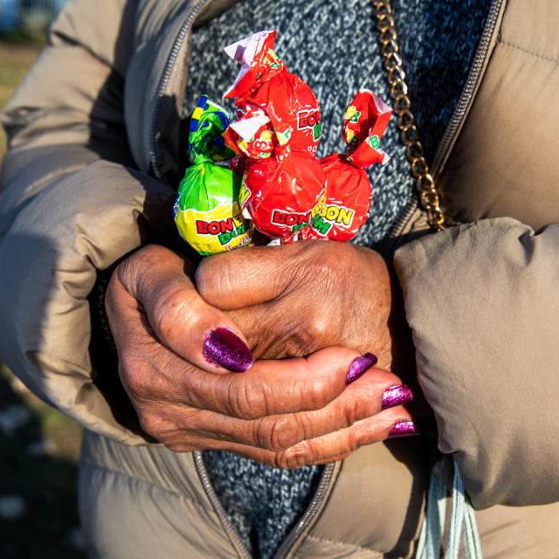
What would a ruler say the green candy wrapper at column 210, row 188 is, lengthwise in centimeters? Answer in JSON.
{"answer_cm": 5.8}
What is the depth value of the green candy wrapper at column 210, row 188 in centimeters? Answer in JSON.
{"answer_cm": 32.1}
